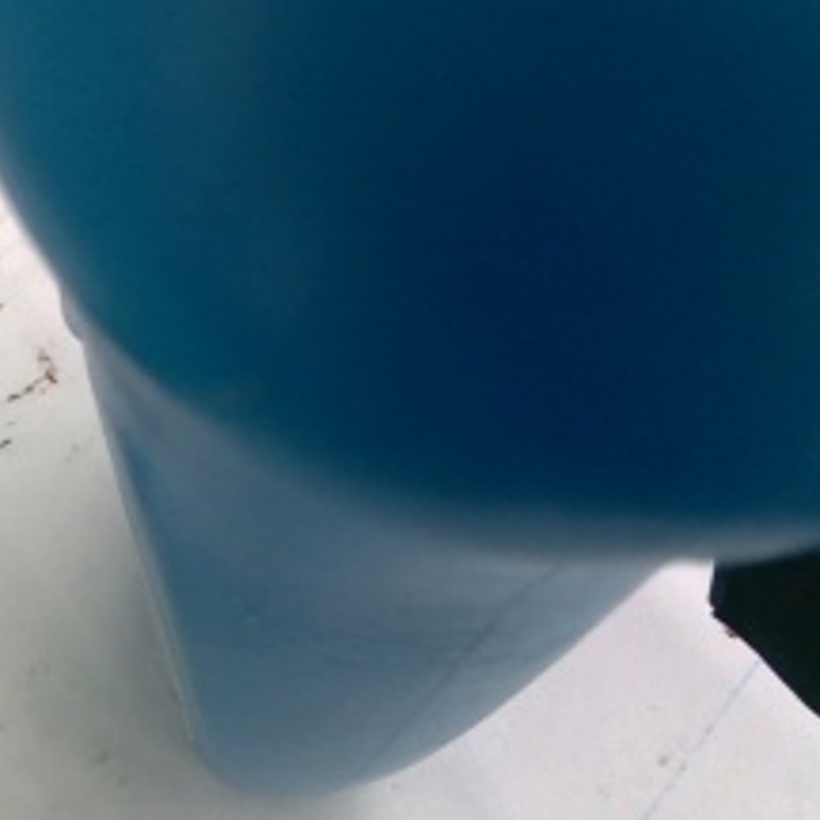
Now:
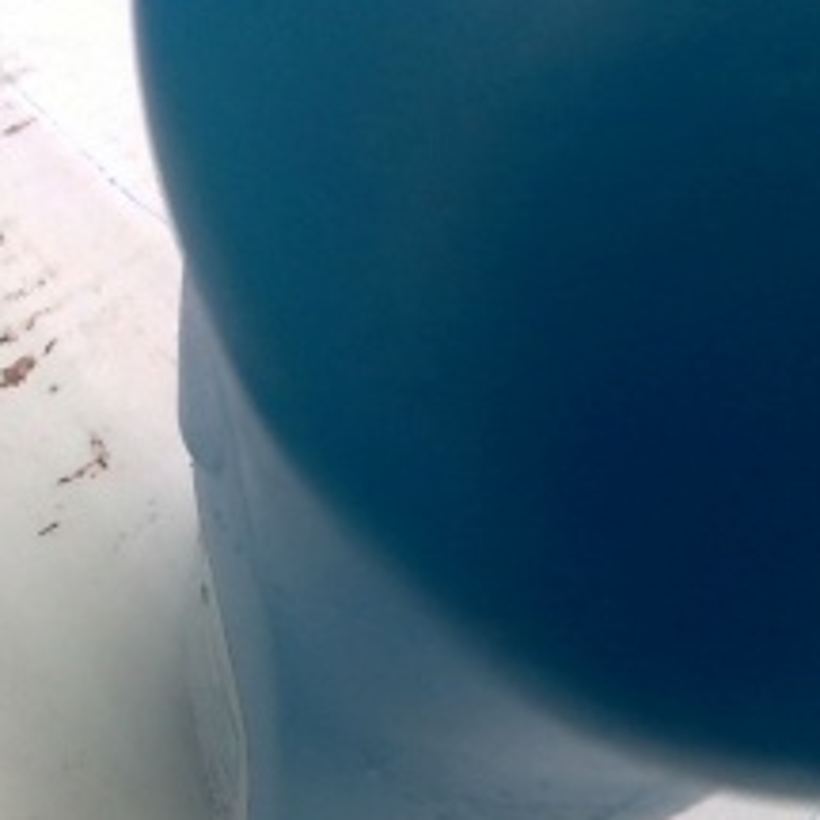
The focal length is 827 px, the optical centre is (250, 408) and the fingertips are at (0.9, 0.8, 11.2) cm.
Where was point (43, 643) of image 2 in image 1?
[2, 556]
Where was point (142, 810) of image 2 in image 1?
[109, 707]
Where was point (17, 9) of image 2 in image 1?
out of view
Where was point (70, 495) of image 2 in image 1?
[20, 411]
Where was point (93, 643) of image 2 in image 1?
[51, 554]
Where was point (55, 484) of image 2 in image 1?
[4, 401]
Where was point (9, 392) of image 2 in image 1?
out of view
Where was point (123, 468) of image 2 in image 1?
[72, 382]
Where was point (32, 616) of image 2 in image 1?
out of view
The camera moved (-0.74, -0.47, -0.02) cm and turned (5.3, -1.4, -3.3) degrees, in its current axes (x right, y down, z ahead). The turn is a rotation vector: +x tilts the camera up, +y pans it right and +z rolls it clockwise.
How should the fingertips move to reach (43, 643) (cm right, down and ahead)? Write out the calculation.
Same point in image 1: (2, 556)
Lens distortion: small
Without the rotation = (2, 556) rotated by (-5.3, 1.4, 3.3) degrees = (9, 621)
Disparity in x = 9 - 43 = -34 px
Pixels from centre = 9 - 250 = -241 px
Depth = (focal length * move right - pixels from centre * move ahead) / disparity = (827 * (-0.74) - (-241) * (-0.02)) / (-34) = (-611.98 - 4.82) / (-34) = -616.8 / (-34) = 18.1 cm
Right of the camera = (x - centre x) * depth / focal length = (43 - 250) * 18.1 / 827 = -4.5 cm
Down from the camera = (y - centre y) * depth / focal length = (643 - 408) * 18.1 / 827 = 5.1 cm
From the fingertips = (right, down, depth) - fingertips = (-4.5, 5.1, 18.1) - (0.9, 0.8, 11.2) = (-5.4, 4.3, 6.9) cm
Between the fingers? no
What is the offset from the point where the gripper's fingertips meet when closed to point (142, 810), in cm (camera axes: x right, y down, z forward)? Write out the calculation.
Same point in image 1: (109, 707)
Lens distortion: small
Without the rotation = (109, 707) rotated by (-5.3, 1.4, 3.3) degrees = (105, 787)
Disparity in x = 105 - 142 = -37 px
Pixels from centre = 105 - 250 = -145 px
Depth = (focal length * move right - pixels from centre * move ahead) / disparity = (827 * (-0.74) - (-145) * (-0.02)) / (-37) = (-611.98 - 2.9) / (-37) = -614.88 / (-37) = 16.6 cm
Right of the camera = (x - centre x) * depth / focal length = (142 - 250) * 16.6 / 827 = -2.2 cm
Down from the camera = (y - centre y) * depth / focal length = (810 - 408) * 16.6 / 827 = 8.1 cm
From the fingertips = (right, down, depth) - fingertips = (-2.2, 8.1, 16.6) - (0.9, 0.8, 11.2) = (-3.1, 7.3, 5.4) cm
Between the fingers? no
